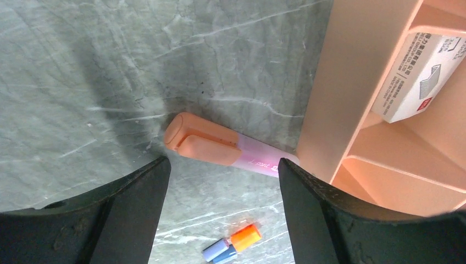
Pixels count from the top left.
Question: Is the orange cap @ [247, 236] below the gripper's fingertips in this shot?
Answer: Yes.

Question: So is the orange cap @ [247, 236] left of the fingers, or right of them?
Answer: right

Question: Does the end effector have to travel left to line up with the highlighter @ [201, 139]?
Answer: Yes.

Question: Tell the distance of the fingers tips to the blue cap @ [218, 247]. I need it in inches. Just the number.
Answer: 6.5

